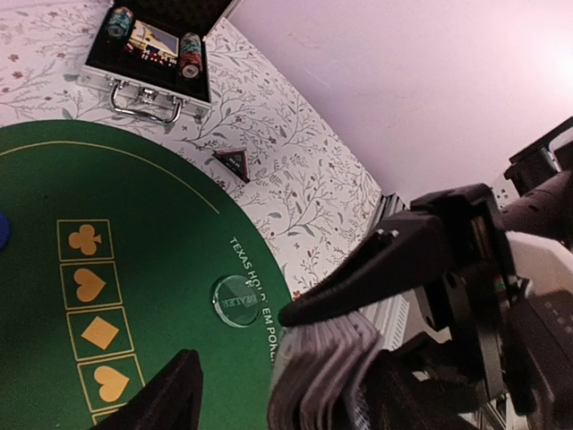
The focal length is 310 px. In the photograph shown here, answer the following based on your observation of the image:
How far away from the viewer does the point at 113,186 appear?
29.9 cm

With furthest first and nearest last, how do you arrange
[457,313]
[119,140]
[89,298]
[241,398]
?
[119,140] → [241,398] → [89,298] → [457,313]

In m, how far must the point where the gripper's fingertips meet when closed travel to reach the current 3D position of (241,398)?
0.23

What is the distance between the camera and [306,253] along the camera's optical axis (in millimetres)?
455

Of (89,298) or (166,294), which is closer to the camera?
(89,298)

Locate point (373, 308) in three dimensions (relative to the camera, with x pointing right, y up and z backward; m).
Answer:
(0.154, -0.168, -0.491)

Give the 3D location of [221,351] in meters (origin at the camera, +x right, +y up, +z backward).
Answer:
(-0.064, -0.145, -0.287)

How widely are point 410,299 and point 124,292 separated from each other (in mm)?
550

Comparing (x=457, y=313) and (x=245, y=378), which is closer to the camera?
(x=457, y=313)

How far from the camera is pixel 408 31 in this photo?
61.4 cm

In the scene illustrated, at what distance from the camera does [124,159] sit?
32.5 centimetres

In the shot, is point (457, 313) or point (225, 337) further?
point (225, 337)

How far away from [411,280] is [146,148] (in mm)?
348

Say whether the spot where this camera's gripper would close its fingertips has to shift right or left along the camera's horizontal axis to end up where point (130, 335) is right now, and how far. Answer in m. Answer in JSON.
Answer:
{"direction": "left", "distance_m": 0.139}

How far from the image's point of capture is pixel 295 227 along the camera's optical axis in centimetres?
46.7

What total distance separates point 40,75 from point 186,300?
34.8 centimetres

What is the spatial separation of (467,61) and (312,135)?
0.43 metres

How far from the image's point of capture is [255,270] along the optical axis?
1.222ft

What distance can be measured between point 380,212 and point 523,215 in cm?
61.3

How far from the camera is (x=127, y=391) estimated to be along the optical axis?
207mm

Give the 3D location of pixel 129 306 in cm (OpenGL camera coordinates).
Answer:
(-14.4, -8.9, -25.1)

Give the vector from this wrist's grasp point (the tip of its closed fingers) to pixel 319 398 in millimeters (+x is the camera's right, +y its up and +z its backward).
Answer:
(10, -5, 13)

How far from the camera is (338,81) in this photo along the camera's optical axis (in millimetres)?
755

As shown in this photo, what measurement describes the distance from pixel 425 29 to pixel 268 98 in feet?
1.39

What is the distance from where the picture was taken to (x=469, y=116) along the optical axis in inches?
25.22

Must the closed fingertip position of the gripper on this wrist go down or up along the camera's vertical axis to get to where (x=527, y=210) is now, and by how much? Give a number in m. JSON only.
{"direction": "up", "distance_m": 0.052}

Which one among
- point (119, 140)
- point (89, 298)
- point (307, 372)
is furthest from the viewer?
point (119, 140)
